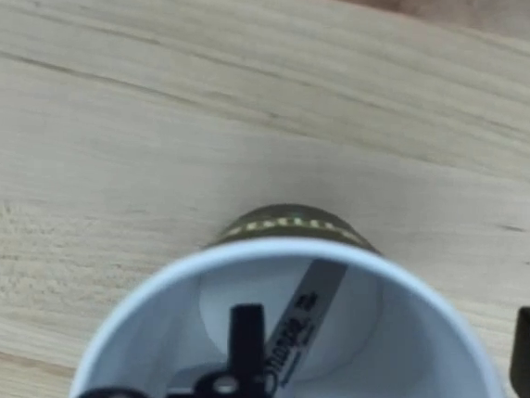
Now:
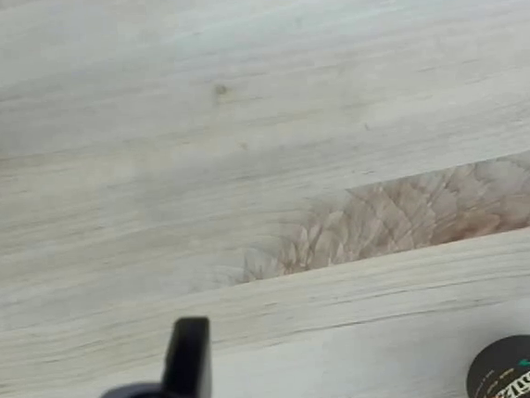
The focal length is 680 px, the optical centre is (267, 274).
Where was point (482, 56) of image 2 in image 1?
out of view
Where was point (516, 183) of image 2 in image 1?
out of view
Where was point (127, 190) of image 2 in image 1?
out of view
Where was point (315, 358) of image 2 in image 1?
out of view
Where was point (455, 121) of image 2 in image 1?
out of view
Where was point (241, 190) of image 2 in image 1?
out of view
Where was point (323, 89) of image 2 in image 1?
out of view
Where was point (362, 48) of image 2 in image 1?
out of view
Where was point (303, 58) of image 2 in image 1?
out of view
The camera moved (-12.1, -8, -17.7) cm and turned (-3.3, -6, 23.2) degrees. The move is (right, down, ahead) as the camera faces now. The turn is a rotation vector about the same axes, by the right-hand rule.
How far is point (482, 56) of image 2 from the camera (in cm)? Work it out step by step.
Same point in image 1: out of view, so can't triangulate
Depth ≈ 34.8 cm
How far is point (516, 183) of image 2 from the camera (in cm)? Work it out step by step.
Same point in image 1: out of view, so can't triangulate
Depth ≈ 37.1 cm
